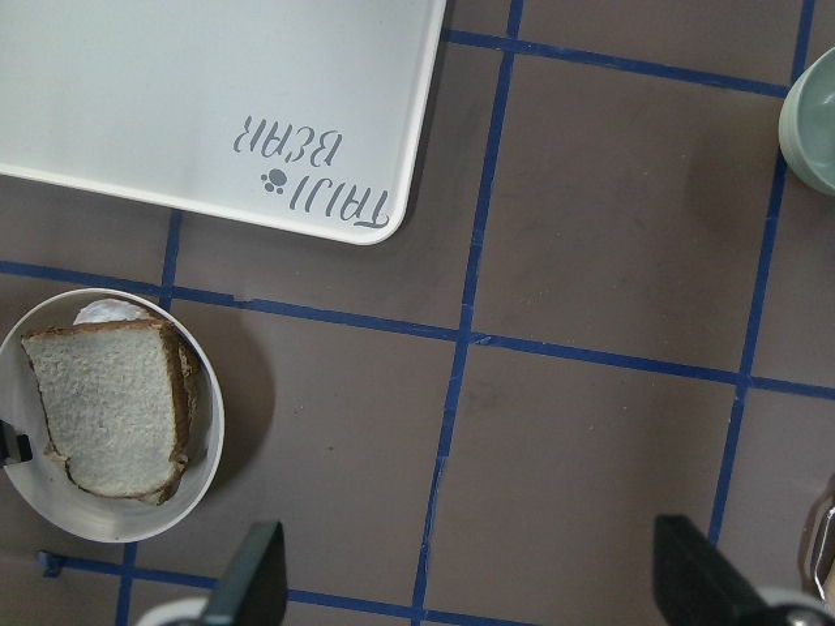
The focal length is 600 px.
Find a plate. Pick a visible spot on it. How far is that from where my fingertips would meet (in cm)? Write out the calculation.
Where the fingertips would meet: pixel (466, 535), depth ≈ 16.0 cm
Plate: pixel (108, 521), depth ≈ 48.7 cm
Ahead = object depth − fingertip depth = 48.7 − 16.0 = 32.7 cm
Right of the fingertips ≈ -26.7 cm
Down from the fingertips ≈ 11.2 cm
Total distance = √(ahead² + right² + down²) = √(32.7² + (-26.7)² + 11.2²) = 43.7 cm
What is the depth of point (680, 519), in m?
0.142
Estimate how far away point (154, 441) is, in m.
0.474
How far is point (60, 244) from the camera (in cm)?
48.7
